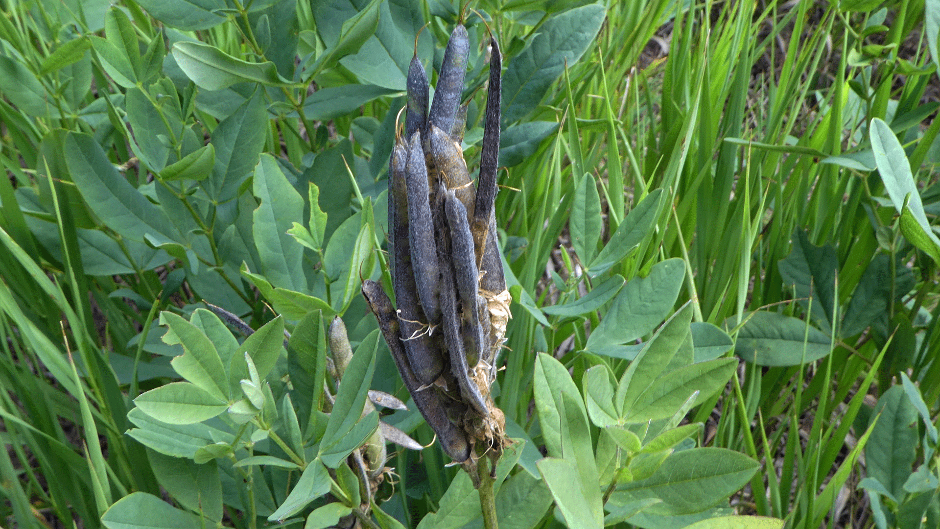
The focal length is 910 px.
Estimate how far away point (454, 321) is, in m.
0.26
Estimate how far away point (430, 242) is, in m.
0.25
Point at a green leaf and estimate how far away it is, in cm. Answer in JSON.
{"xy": [692, 480], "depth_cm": 32.4}
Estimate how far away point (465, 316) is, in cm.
26.4
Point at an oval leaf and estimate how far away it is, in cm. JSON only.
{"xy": [222, 68], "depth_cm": 40.2}
